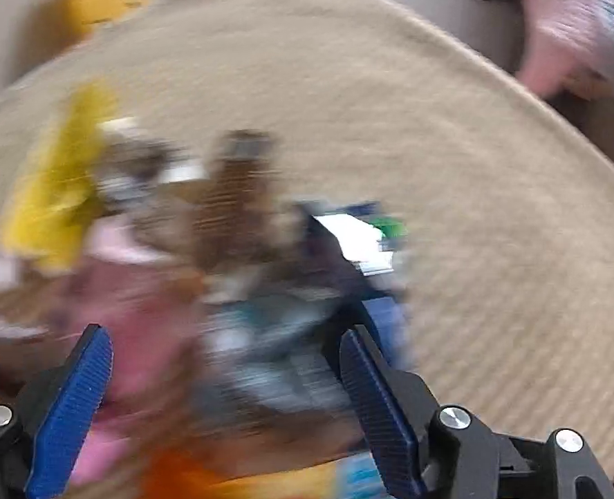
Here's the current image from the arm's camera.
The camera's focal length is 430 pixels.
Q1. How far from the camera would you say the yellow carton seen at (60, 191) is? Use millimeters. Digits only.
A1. 200

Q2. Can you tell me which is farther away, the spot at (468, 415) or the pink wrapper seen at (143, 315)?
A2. pink wrapper seen at (143, 315)

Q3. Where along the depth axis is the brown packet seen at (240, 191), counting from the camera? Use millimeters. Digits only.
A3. 187

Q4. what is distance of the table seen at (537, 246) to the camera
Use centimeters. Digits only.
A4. 22.2

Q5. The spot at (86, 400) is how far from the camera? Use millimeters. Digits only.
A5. 87

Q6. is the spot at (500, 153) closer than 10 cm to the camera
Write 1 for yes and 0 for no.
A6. 0

